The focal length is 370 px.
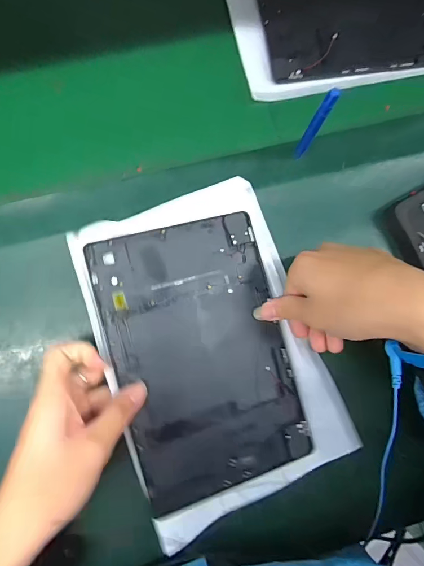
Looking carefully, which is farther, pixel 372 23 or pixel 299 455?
pixel 372 23

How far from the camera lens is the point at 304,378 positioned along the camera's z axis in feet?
1.149

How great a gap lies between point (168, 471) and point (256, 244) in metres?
0.214

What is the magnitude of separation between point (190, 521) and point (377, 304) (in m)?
0.236

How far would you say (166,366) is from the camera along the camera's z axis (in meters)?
0.321

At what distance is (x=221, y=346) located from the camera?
0.336 m

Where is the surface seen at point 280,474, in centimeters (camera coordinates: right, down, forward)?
(6.2, 17.3, 33.7)

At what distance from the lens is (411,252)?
355mm

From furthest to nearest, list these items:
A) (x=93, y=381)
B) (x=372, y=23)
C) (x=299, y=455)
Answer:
(x=372, y=23) > (x=299, y=455) > (x=93, y=381)

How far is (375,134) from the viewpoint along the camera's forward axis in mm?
371

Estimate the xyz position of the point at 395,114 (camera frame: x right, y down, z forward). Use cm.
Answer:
(18.8, -17.2, 38.2)

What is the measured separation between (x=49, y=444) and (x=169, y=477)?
0.108 metres

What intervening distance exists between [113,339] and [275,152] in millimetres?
237

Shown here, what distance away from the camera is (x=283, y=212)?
0.376 metres

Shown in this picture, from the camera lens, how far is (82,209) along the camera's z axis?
0.355 metres

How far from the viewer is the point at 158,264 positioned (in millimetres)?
333

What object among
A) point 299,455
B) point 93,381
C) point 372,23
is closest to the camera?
point 93,381

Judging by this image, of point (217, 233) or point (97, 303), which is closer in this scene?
point (97, 303)

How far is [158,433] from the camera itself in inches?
12.27

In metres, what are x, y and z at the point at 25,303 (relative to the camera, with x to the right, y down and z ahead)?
(-0.172, 0.019, 0.344)

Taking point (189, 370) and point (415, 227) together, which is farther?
point (415, 227)

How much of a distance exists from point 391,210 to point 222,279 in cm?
17.9

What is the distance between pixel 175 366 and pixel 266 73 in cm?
30.2
